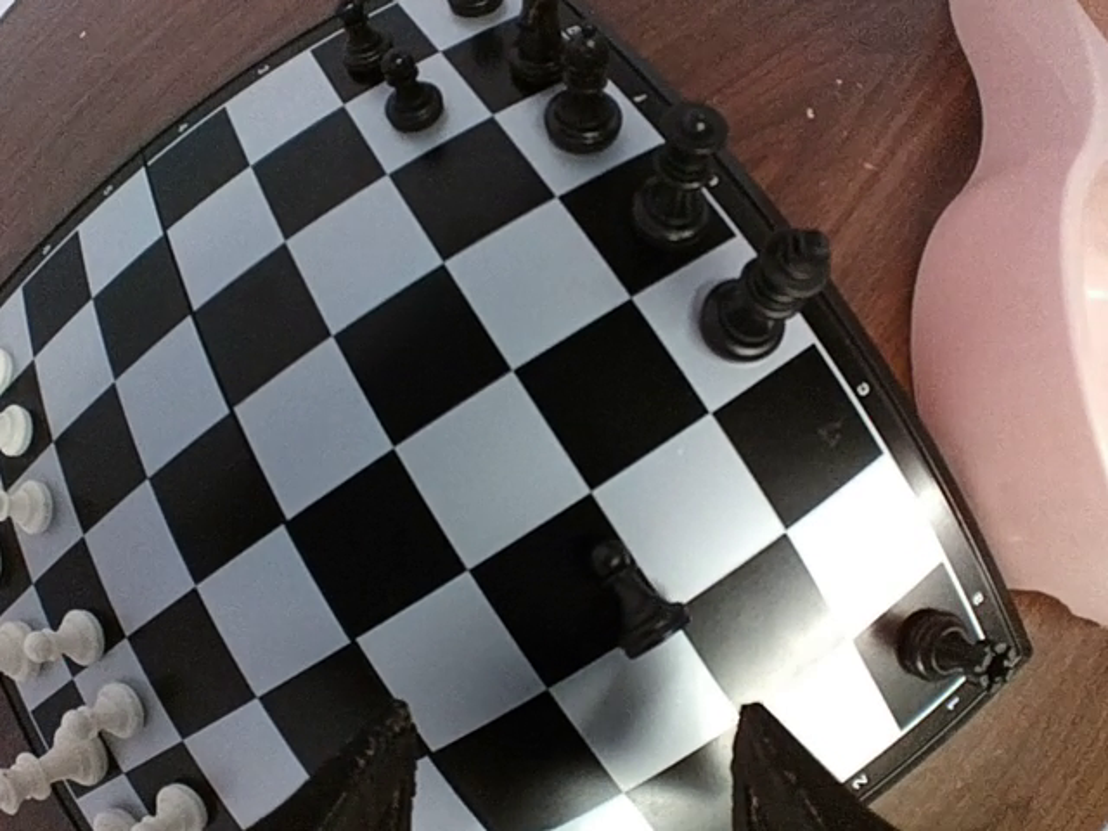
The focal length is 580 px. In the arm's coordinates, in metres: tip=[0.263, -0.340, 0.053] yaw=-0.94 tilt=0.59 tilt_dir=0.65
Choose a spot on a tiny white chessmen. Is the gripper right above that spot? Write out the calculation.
Tiny white chessmen: pixel (78, 639)
Going straight down, the gripper lands at: (578, 695)
Gap right in the image ≈ -0.136 m
Gap up in the image ≈ 0.000 m
Image right, in the arm's axes = (cos(yaw), sin(yaw)) = (cos(-0.94), sin(-0.94)) = (0.590, -0.808)
Image up, in the arm's axes = (-sin(yaw), cos(yaw)) = (0.808, 0.590)
Move = gap right × image right + gap up × image up = -0.136 × (0.590, -0.808) + 0.000 × (0.808, 0.590) = (-0.080, 0.110) m
Goal = tip + move = (0.263, -0.340) + (-0.080, 0.110) = (0.183, -0.230) m
Length of the move = √((-0.080)² + 0.110²) = 0.136 m
Lined up (within 0.02 m)? 0.136 ≥ 0.02, so no
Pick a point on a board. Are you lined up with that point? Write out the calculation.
Board: pixel (355, 371)
Going straight down, the gripper lands at: (578, 695)
Gap right in the image ≈ -0.052 m
Gap up in the image ≈ 0.073 m
Image right, in the arm's axes = (cos(yaw), sin(yaw)) = (cos(-0.94), sin(-0.94)) = (0.590, -0.808)
Image up, in the arm's axes = (-sin(yaw), cos(yaw)) = (0.808, 0.590)
Move = gap right × image right + gap up × image up = -0.052 × (0.590, -0.808) + 0.073 × (0.808, 0.590) = (0.028, 0.085) m
Goal = tip + move = (0.263, -0.340) + (0.028, 0.085) = (0.291, -0.255) m
Length of the move = √(0.028² + 0.085²) = 0.089 m
Lined up (within 0.02 m)? 0.089 ≥ 0.02, so no
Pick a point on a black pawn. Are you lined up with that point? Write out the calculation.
Black pawn: pixel (582, 113)
Going straight down, the gripper lands at: (578, 695)
Gap right in the image ≈ 0.001 m
Gap up in the image ≈ 0.133 m
Image right, in the arm's axes = (cos(yaw), sin(yaw)) = (cos(-0.94), sin(-0.94)) = (0.590, -0.808)
Image up, in the arm's axes = (-sin(yaw), cos(yaw)) = (0.808, 0.590)
Move = gap right × image right + gap up × image up = 0.001 × (0.590, -0.808) + 0.133 × (0.808, 0.590) = (0.108, 0.078) m
Goal = tip + move = (0.263, -0.340) + (0.108, 0.078) = (0.371, -0.262) m
Length of the move = √(0.108² + 0.078²) = 0.133 m
Lined up (within 0.02 m)? 0.133 ≥ 0.02, so no
